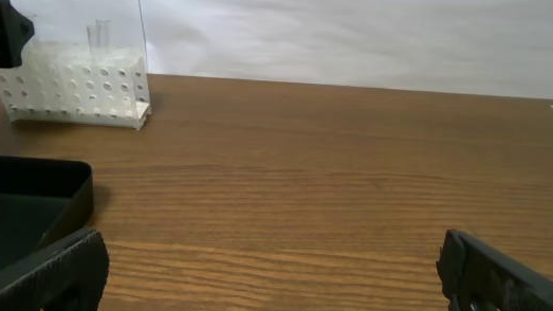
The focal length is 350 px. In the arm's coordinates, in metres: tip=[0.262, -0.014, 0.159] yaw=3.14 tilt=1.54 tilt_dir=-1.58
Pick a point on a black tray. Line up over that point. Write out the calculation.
Black tray: at (14, 202)
Spot straight below the gripper: below the image
Gap right in the image: about -0.246 m
Gap up in the image: about 0.186 m
Image right, in the arm's axes = (cos(yaw), sin(yaw)) = (cos(3.14), sin(3.14)) = (-1.000, 0.002)
Image up, in the arm's axes = (-sin(yaw), cos(yaw)) = (-0.002, -1.000)
Move = gap right * image right + gap up * image up = -0.246 * (-1.000, 0.002) + 0.186 * (-0.002, -1.000) = (0.246, -0.186) m
New position = tip + move = (0.262, -0.014) + (0.246, -0.186) = (0.508, -0.200) m
Length of the move = sqrt(0.246^2 + (-0.186)^2) = 0.308 m
Already lined up (within 0.02 m)? 0.308 >= 0.02, so no
